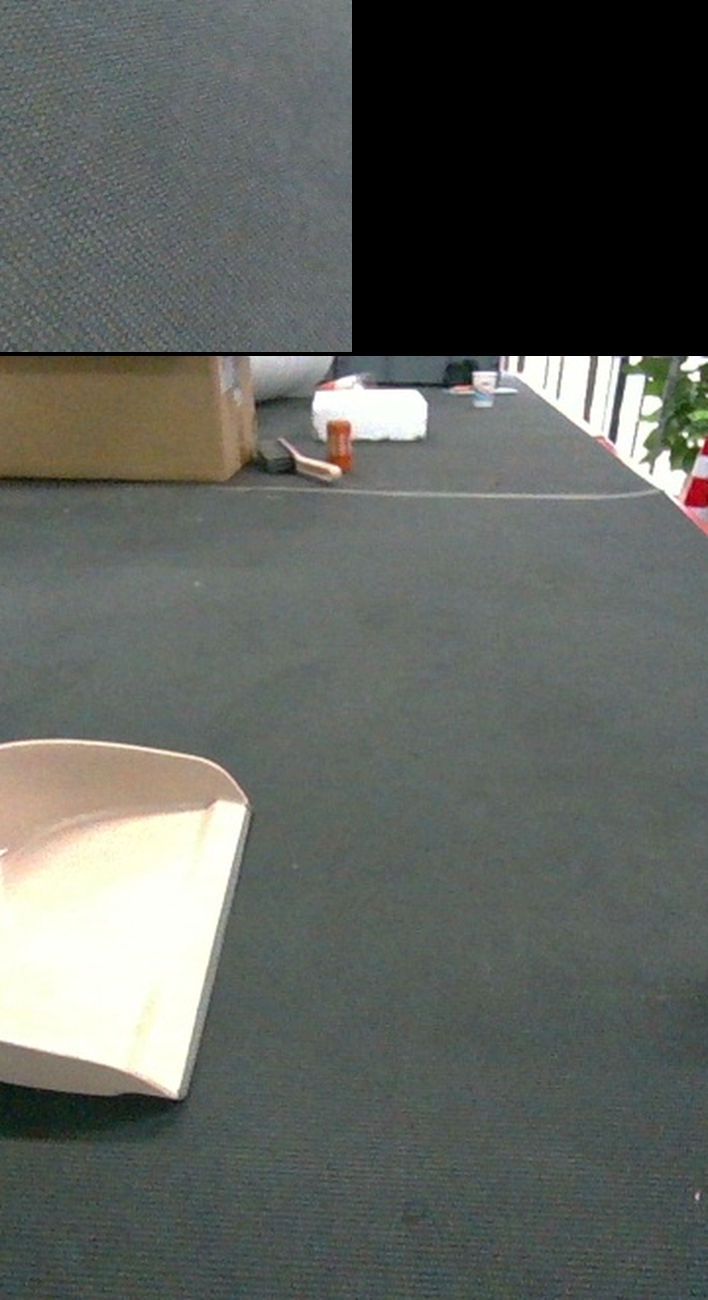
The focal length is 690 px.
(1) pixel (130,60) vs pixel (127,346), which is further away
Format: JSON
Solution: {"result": "pixel (130,60)"}
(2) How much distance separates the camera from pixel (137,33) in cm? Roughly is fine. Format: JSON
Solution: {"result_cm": 19}
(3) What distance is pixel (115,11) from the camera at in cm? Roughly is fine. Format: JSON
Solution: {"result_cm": 19}
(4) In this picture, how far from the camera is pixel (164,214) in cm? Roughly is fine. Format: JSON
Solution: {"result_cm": 17}
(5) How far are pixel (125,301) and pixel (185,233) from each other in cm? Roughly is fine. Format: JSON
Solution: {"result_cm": 3}
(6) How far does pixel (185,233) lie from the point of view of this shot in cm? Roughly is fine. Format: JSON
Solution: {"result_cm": 17}
